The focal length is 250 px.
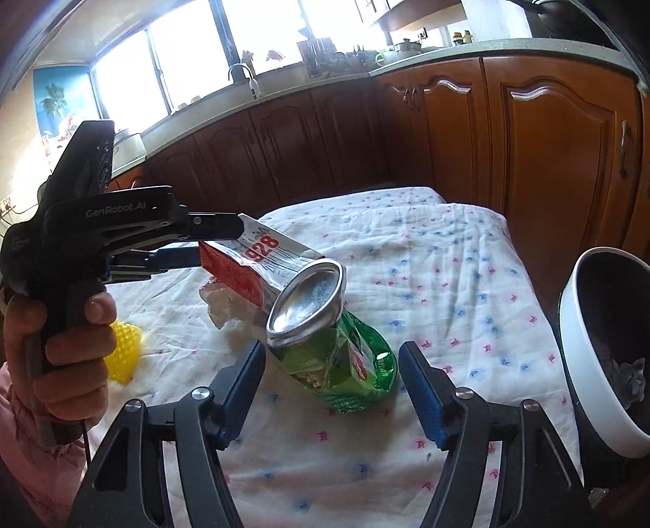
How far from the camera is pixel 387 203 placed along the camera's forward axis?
468mm

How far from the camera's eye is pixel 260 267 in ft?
0.50

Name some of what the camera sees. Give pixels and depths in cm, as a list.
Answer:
- crushed green can [337,337]: 9.9 cm
- carton [251,259]: 15.7 cm

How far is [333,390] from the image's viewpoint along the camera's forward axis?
11.2cm

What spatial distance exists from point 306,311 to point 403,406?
88mm

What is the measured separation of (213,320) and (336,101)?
1405 millimetres

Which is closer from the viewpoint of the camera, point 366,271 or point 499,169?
point 366,271

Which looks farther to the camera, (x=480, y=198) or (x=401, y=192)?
(x=480, y=198)

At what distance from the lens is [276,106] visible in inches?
44.00

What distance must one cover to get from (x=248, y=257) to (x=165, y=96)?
2.35 meters

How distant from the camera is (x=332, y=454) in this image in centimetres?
12.3

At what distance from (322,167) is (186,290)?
1289 millimetres

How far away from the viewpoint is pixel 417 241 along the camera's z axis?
0.25 metres

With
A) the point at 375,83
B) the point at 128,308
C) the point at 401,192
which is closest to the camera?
the point at 128,308

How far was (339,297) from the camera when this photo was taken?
0.10 meters

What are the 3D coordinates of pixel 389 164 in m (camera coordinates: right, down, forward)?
(0.367, -0.708, 1.406)

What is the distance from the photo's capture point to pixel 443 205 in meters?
0.29

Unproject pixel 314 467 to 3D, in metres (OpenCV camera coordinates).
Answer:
(-0.009, 0.112, 0.118)
